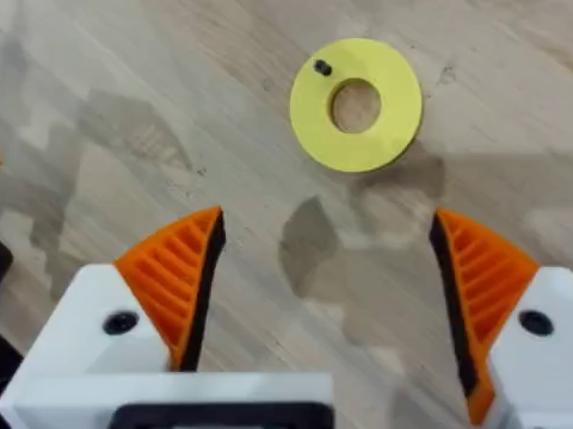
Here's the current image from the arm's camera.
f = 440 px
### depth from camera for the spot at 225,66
~334mm

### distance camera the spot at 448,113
~293mm

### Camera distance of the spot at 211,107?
~339mm

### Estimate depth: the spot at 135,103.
~356mm

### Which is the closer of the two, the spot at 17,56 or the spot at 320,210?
The spot at 320,210

